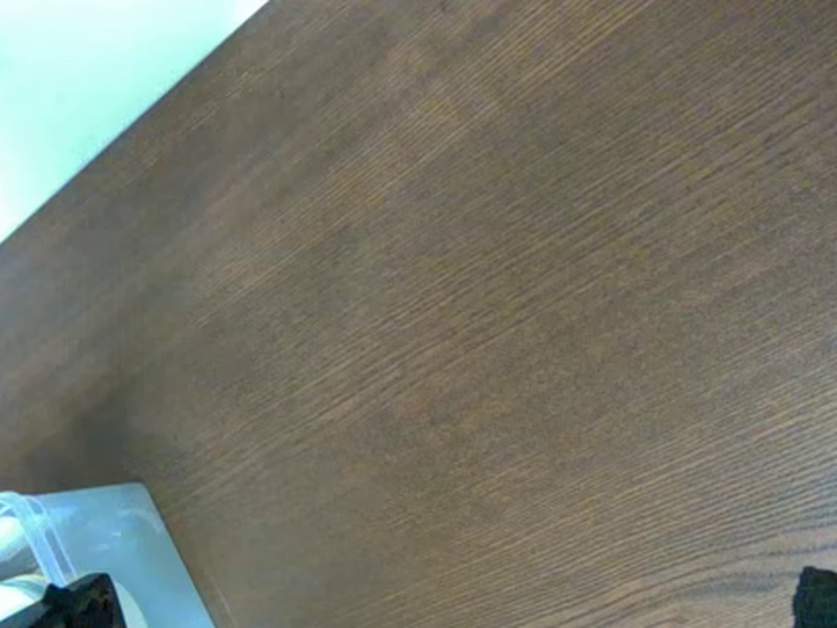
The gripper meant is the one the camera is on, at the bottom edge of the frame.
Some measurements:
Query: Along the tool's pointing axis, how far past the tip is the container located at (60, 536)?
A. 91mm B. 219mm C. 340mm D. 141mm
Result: B
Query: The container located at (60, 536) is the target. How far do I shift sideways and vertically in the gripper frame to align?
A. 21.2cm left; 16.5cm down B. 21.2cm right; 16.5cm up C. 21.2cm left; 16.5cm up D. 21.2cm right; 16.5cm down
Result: A
